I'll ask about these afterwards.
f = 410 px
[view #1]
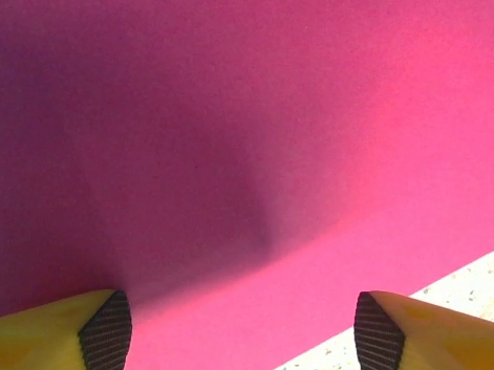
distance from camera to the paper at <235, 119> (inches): 3.6
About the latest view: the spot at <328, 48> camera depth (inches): 3.8
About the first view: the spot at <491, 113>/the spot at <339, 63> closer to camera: spot at <339, 63>
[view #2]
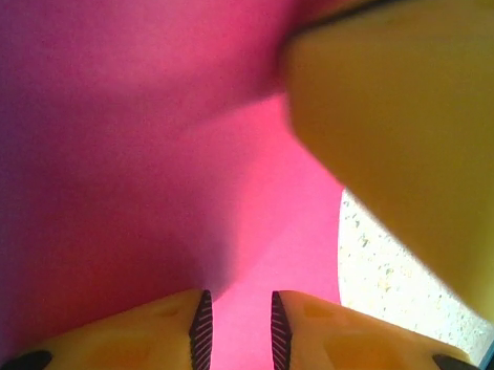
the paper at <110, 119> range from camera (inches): 2.8
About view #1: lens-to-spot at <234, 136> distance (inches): 3.7
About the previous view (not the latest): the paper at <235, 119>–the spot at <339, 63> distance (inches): 1.2
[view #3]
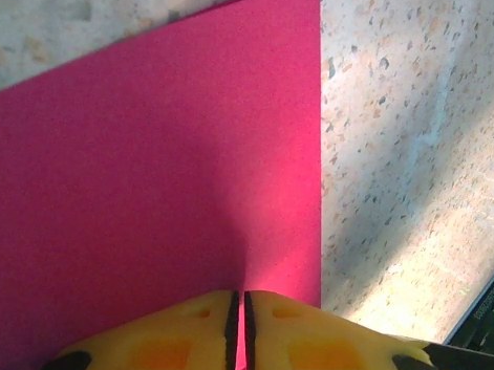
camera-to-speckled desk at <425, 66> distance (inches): 4.5
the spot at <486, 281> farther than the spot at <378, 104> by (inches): 11.3
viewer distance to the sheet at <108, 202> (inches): 2.3
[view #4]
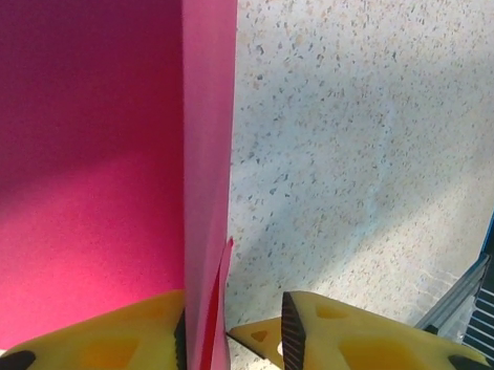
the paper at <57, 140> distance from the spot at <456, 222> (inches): 17.4
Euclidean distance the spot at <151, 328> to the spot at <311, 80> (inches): 5.4
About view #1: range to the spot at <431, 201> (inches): 5.0
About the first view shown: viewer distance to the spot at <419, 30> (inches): 4.2
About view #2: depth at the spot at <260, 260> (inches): 4.3
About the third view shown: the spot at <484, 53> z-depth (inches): 5.6
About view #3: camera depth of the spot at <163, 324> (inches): 2.9
